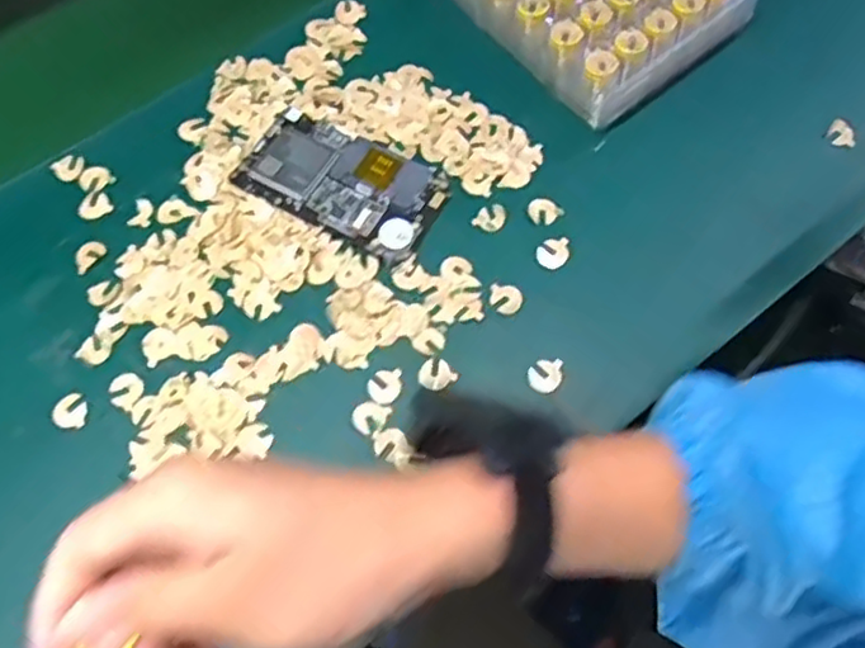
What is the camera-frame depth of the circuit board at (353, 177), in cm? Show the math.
Edges: (261, 141), (431, 225)
Real size parallel to the image plane ≈ 11.7 cm
Apparent size = √((431 - 261)² + (225 - 141)²) = 190 px
Focal length ≈ 770 px
Depth = focal length · real size / apparent size = 770 · 11.7 / 190 = 47.4 cm
